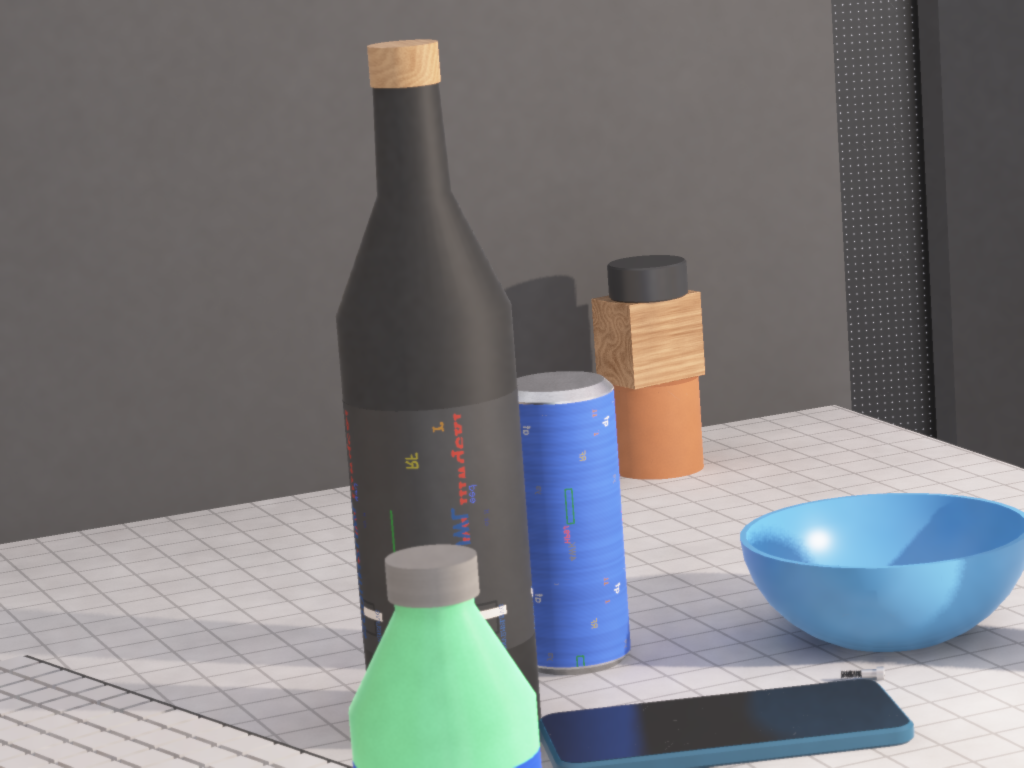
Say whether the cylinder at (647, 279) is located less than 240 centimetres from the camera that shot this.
yes
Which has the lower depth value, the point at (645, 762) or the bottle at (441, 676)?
the bottle at (441, 676)
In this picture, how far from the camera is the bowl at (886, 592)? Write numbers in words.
one hundred thirty-six centimetres
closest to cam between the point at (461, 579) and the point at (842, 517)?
the point at (461, 579)
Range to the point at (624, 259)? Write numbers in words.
one hundred seventy-eight centimetres
